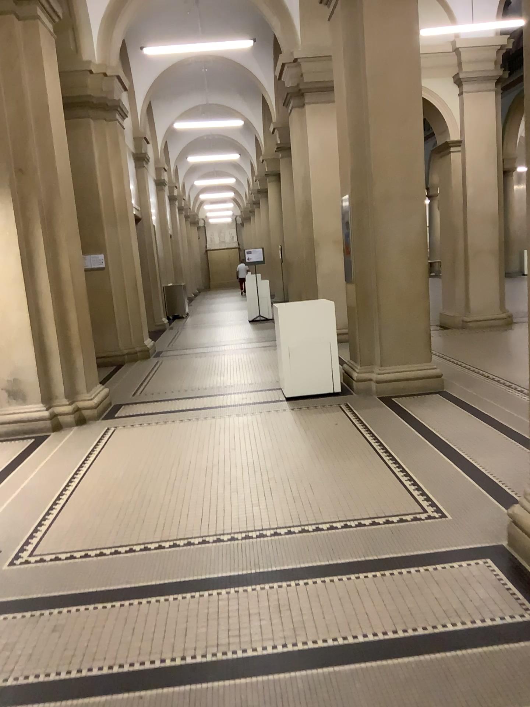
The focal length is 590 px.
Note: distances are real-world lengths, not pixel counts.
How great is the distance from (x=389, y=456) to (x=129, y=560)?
6.62 feet

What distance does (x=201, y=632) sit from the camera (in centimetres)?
241

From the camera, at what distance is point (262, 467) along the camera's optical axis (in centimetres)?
426

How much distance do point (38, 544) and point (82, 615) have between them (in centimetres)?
88

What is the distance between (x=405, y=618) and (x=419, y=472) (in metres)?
1.61

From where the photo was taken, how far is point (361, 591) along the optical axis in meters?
2.60

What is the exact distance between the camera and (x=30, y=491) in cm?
413

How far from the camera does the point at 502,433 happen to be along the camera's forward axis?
4430mm

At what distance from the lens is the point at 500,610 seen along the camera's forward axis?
7.79ft

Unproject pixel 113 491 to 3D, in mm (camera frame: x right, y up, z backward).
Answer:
(-1043, -955, -4008)

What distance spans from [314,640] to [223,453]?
7.95 ft

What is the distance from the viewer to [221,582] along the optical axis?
277 cm

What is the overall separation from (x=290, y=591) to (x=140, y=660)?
71 cm

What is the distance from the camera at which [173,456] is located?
4.66 metres

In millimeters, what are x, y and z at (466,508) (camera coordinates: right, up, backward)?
(1130, -883, -3314)

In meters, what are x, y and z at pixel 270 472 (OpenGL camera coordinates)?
(0.03, -0.85, -4.14)

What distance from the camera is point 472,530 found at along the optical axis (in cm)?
307
